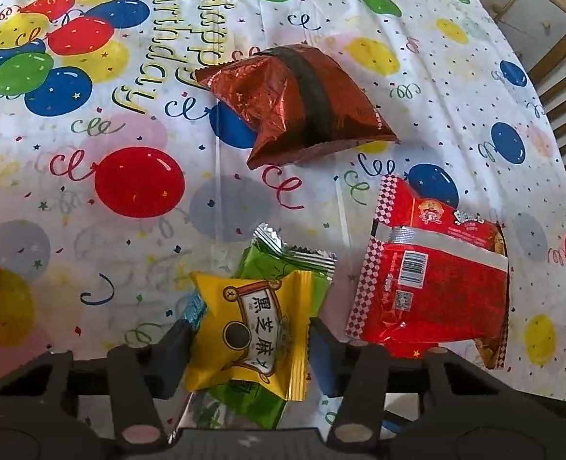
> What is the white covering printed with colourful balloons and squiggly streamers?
A birthday tablecloth
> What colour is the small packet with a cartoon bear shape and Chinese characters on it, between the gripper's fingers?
Yellow
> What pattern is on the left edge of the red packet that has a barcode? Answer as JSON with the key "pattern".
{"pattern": "checkered"}
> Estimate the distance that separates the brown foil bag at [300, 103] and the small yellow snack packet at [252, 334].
Just about 11 centimetres.
